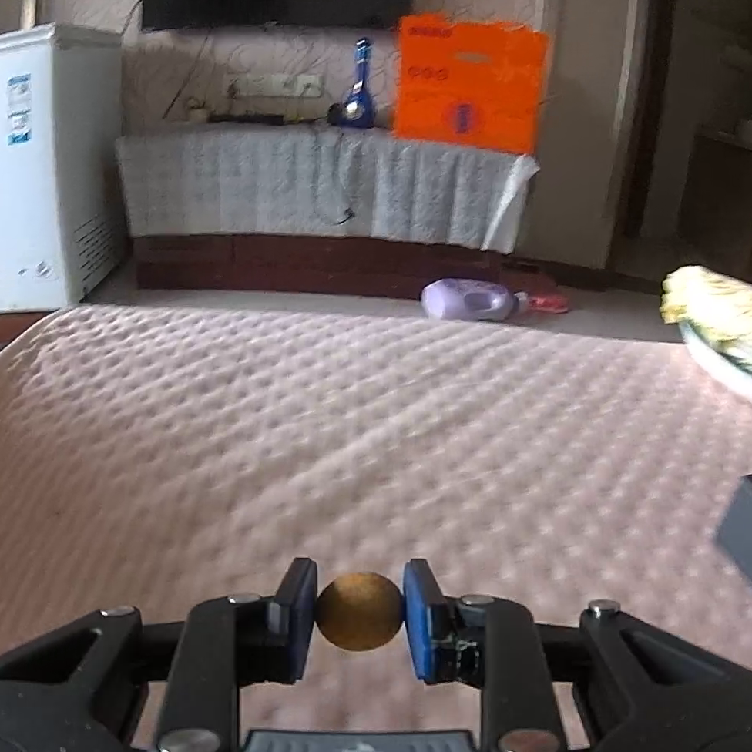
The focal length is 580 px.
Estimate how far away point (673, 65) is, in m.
2.472
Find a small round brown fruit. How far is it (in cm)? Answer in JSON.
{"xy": [360, 610], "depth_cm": 12.9}
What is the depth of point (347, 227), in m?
1.600
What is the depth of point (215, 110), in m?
1.750
